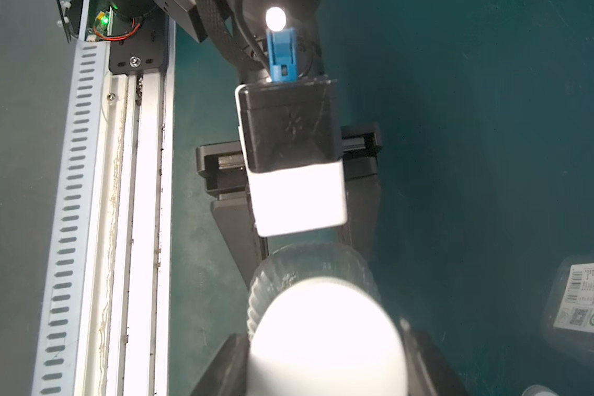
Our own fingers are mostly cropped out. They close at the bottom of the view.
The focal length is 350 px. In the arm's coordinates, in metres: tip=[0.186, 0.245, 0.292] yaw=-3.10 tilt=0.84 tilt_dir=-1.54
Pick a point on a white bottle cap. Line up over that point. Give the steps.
White bottle cap: pixel (324, 377)
Spot straight below the gripper: (333, 358)
Offset right in the picture ≈ -0.003 m
Offset up in the picture ≈ -0.002 m
Picture right, in the arm's axes = (cos(yaw), sin(yaw)) = (cos(-3.10), sin(-3.10)) = (-0.999, -0.042)
Picture up, in the arm's axes = (-sin(yaw), cos(yaw)) = (0.042, -0.999)
Move = offset right * picture right + offset up * picture up = -0.003 * (-0.999, -0.042) + (-0.002) * (0.042, -0.999) = (0.003, 0.002) m
Target = tip + move = (0.186, 0.245) + (0.003, 0.002) = (0.189, 0.247) m
Length of the move = sqrt(0.003^2 + 0.002^2) = 0.004 m
Lined up to begin with (within 0.02 m)? 0.004 < 0.02, so yes
